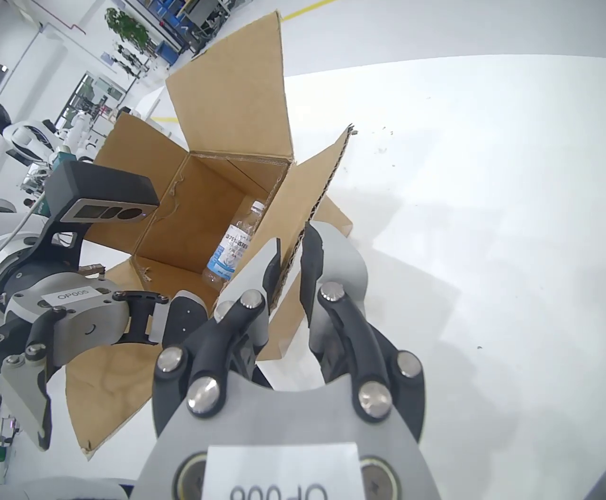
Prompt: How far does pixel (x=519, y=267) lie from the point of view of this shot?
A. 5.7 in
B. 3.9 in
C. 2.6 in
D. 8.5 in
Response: D. 8.5 in

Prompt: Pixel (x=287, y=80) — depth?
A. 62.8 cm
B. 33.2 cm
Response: A. 62.8 cm

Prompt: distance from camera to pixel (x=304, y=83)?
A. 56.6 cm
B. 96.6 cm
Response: A. 56.6 cm

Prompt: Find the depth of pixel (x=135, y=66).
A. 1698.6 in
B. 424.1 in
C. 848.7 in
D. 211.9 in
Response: D. 211.9 in

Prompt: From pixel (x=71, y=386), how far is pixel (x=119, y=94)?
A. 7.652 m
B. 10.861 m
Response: A. 7.652 m

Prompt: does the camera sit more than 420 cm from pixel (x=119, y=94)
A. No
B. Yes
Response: B. Yes

